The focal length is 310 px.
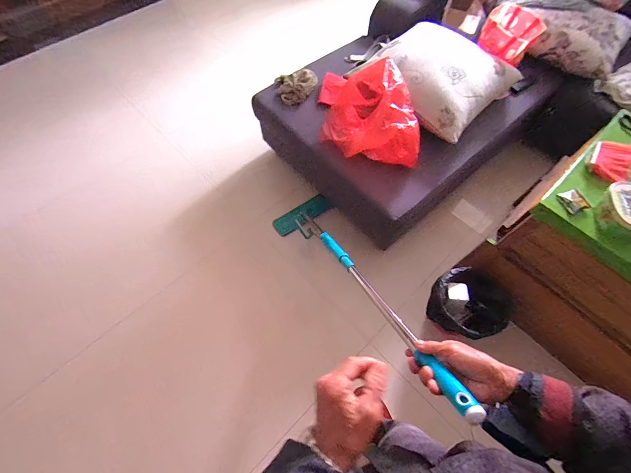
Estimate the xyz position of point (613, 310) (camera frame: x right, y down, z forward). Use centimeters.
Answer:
(90.9, 22.6, 93.6)

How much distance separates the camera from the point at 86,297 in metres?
2.21

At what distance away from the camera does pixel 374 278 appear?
6.285 ft

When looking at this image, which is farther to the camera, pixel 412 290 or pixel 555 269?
pixel 412 290

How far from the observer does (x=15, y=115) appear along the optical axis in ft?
5.96

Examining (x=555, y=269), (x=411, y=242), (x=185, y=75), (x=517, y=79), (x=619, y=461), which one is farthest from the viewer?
(x=185, y=75)

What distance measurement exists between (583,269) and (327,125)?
97.4cm

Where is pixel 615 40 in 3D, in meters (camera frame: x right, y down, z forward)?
(1.319, -0.860, 1.354)

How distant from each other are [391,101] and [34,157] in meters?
2.20

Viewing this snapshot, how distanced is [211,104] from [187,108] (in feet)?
0.52

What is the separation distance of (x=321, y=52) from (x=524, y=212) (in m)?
1.33

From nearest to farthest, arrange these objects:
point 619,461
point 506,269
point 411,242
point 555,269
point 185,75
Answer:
point 619,461, point 555,269, point 506,269, point 411,242, point 185,75

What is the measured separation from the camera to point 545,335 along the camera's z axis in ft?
3.96

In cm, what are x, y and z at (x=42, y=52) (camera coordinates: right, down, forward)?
(-155.6, -104.8, 175.8)

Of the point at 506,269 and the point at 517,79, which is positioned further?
the point at 517,79

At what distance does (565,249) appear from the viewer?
93.8 centimetres

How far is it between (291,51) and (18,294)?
2391 mm

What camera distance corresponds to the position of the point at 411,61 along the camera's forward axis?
47.90 inches

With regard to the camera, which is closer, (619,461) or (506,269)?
(619,461)

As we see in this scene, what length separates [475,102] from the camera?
119.8cm

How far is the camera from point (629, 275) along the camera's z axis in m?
0.83

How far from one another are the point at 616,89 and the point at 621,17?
291 millimetres

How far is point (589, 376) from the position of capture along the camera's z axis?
3.768 feet
